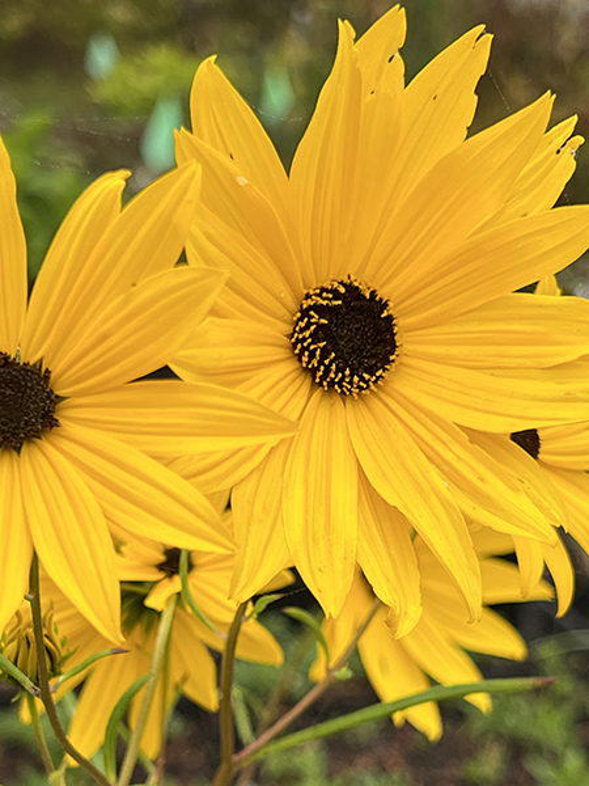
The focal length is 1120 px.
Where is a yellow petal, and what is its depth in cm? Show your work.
Location: (329, 169)
Edges: (313, 284), (347, 25)
Size in the image = √((347 - 313)² + (284 - 25)²) = 261 px
Physical size ≈ 3.4 cm
Distance = focal length · physical size / size in the image = 1120 · 3.4 / 261 = 14.6 cm
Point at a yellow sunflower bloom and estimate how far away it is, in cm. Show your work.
Location: (142, 637)
Edges: (24, 715), (288, 574)
Size in the image = √((288 - 24)² + (715 - 574)²) = 299 px
Physical size ≈ 4.8 cm
Distance = focal length · physical size / size in the image = 1120 · 4.8 / 299 = 18.0 cm
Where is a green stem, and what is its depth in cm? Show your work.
Location: (401, 706)
Edges: (249, 753), (553, 677)
Size in the image = √((553 - 249)² + (753 - 677)²) = 313 px
Physical size ≈ 4.5 cm
Distance = focal length · physical size / size in the image = 1120 · 4.5 / 313 = 16.1 cm
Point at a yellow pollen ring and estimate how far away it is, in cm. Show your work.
Location: (346, 337)
Edges: (327, 283), (364, 392)
Size in the image = √((364 - 327)² + (392 - 283)²) = 115 px
Physical size ≈ 1.6 cm
Distance = focal length · physical size / size in the image = 1120 · 1.6 / 115 = 15.6 cm
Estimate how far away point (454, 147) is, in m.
0.14
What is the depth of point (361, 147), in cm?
14.3
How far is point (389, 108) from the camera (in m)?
0.14
